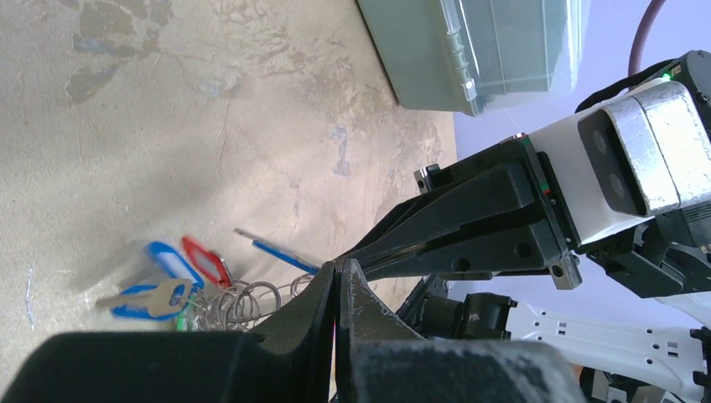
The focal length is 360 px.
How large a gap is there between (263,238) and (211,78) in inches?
5.41

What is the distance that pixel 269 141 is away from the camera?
319 millimetres

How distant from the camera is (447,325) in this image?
54.0 centimetres

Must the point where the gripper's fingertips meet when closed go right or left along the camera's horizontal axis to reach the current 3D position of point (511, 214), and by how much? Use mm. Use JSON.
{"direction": "right", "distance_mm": 81}

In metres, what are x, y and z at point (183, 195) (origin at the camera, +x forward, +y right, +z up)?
(0.257, -0.128, 0.007)

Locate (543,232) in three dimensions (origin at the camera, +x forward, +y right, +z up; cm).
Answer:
(16.2, 8.3, -1.2)

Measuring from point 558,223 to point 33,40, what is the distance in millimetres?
281

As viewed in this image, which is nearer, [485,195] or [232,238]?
[485,195]

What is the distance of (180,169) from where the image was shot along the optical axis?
10.00 inches

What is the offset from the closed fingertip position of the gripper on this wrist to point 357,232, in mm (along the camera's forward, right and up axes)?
(295, 3, -9)

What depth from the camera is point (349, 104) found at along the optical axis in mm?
411

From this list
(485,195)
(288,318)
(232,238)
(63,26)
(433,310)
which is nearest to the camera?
(288,318)

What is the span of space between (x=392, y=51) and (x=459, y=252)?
12.65 inches

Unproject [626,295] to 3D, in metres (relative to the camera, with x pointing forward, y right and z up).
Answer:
(0.686, 0.512, -0.176)

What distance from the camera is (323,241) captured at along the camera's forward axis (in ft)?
1.277

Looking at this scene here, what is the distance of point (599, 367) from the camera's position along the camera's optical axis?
0.424m

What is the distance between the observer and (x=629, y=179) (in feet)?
0.414

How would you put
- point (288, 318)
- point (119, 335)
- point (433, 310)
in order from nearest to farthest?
point (119, 335) → point (288, 318) → point (433, 310)

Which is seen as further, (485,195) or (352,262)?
(485,195)

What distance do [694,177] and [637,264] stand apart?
13.8 cm

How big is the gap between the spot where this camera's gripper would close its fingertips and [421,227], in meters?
0.060

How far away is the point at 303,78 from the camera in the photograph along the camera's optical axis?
0.348 m

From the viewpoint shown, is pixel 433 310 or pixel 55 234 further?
pixel 433 310

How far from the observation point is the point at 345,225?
422 millimetres

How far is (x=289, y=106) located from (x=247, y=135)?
0.057 metres

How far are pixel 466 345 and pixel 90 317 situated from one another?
256 millimetres

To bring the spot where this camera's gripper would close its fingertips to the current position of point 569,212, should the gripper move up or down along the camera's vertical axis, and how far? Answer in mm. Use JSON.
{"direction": "up", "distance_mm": 20}
